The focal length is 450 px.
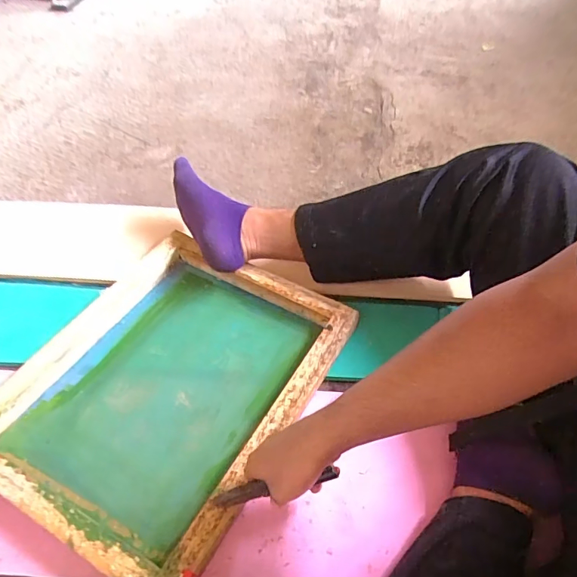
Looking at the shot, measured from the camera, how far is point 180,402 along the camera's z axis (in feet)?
2.085

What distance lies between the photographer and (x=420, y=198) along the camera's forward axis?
641mm

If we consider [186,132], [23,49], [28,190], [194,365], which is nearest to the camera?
[194,365]

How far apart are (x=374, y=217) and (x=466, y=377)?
14.02 inches

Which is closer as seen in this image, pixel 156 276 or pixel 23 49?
pixel 156 276

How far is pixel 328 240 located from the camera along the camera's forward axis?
0.703 metres

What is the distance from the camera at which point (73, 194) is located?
36.61 inches

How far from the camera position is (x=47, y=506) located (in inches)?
19.86

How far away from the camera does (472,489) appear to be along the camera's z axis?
0.493 m

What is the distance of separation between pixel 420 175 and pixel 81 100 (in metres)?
0.890

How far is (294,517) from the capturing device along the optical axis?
0.527 m

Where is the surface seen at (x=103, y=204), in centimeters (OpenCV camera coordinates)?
(-35.7, -15.7, 91.0)

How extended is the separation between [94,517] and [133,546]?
0.061 meters

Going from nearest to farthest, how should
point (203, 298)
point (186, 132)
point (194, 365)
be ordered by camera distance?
point (194, 365) < point (203, 298) < point (186, 132)

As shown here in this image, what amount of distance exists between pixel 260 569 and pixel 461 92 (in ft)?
3.861

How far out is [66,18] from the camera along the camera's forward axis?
1.428 metres

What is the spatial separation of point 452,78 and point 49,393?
1.185 meters

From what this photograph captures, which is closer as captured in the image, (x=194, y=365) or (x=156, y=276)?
(x=194, y=365)

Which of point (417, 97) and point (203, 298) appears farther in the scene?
point (417, 97)

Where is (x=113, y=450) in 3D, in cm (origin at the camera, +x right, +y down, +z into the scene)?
(-23.3, 21.9, 58.4)

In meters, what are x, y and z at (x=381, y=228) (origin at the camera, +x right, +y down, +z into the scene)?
(0.141, -0.086, 0.679)

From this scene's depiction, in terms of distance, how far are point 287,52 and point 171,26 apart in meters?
0.312

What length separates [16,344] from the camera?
27.35 inches
